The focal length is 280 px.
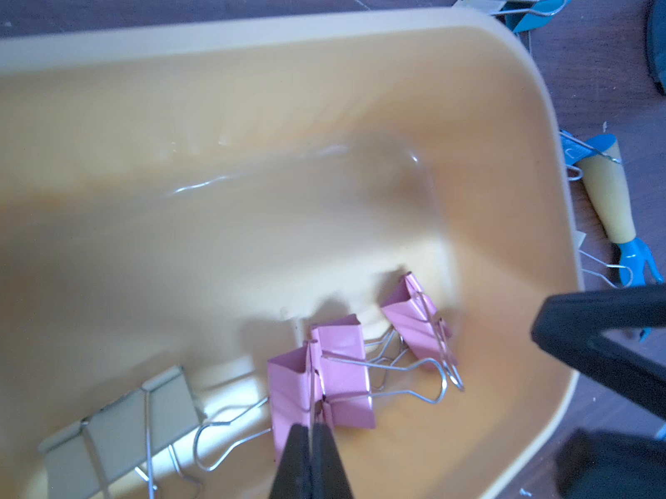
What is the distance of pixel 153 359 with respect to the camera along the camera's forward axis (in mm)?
110

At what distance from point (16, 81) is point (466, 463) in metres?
0.184

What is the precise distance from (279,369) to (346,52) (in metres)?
0.110

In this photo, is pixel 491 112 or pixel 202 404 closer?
pixel 202 404

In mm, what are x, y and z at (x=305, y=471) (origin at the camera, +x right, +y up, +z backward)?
(-7, -52, -66)

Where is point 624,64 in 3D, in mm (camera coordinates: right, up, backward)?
(289, 174, -325)

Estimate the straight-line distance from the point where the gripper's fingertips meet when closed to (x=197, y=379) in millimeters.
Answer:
59

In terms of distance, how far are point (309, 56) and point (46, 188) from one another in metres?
0.090

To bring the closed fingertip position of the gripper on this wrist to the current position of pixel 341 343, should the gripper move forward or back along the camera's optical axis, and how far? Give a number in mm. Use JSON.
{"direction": "forward", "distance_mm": 51}

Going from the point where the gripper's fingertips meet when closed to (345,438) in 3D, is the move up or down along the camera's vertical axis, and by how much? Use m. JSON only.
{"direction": "down", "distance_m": 0.038}

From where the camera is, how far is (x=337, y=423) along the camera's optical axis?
14.4 cm

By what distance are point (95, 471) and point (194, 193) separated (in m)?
0.107

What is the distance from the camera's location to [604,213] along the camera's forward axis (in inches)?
10.94

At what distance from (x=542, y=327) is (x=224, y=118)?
12.0 cm

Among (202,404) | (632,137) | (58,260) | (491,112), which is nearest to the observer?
(58,260)

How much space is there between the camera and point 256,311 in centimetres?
13.3

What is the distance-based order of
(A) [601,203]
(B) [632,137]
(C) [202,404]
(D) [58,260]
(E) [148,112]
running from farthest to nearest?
1. (B) [632,137]
2. (A) [601,203]
3. (C) [202,404]
4. (D) [58,260]
5. (E) [148,112]

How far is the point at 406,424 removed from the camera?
0.487 feet

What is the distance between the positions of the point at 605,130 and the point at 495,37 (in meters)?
0.279

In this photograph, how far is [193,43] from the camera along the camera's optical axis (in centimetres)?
6.3

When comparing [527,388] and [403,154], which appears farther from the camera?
[403,154]

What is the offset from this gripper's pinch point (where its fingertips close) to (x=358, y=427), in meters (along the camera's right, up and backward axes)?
(0.022, -0.030, -0.052)

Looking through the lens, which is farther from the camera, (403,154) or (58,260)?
(403,154)

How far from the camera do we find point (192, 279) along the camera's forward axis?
11.9 cm

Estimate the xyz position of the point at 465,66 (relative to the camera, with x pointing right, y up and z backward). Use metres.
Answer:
(0.051, 0.067, -0.121)

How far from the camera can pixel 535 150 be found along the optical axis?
14.0cm

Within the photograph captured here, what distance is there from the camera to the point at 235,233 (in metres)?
0.129
